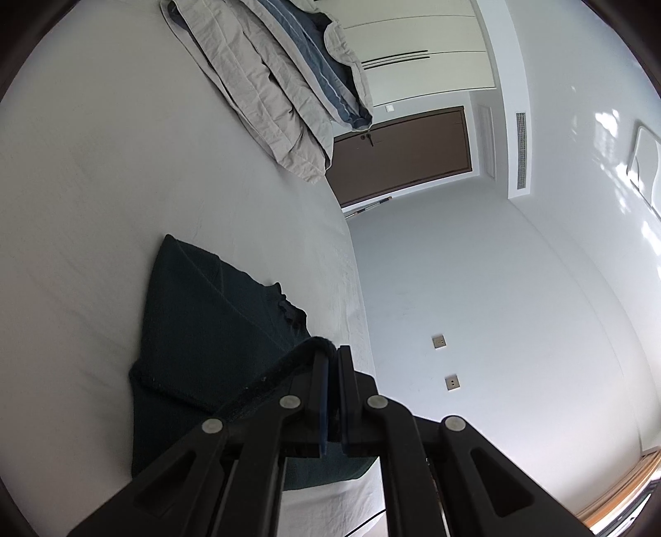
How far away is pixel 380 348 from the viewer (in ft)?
5.80

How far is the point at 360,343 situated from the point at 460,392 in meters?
0.96

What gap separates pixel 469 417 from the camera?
1.24 metres

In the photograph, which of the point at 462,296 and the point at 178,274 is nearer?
the point at 178,274

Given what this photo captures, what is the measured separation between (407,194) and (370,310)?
1618 millimetres

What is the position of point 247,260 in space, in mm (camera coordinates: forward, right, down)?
(367, -127, -37)

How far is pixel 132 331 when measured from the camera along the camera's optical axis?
0.15m

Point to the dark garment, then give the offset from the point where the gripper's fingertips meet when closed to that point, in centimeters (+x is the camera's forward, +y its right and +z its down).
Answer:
[198,331], offset (8.5, -12.7, 1.0)

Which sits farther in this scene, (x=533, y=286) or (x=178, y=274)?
(x=533, y=286)

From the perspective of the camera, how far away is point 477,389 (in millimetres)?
1315

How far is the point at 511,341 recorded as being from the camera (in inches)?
54.68

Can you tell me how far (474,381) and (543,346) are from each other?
58.4 cm

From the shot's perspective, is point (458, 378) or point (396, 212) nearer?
point (458, 378)

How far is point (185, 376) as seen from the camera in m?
0.18

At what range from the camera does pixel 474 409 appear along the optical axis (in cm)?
125.0

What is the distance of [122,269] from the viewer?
157 mm

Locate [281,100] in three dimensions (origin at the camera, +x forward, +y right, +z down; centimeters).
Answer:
(47.9, -12.0, -44.2)

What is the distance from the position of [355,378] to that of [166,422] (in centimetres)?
16.4
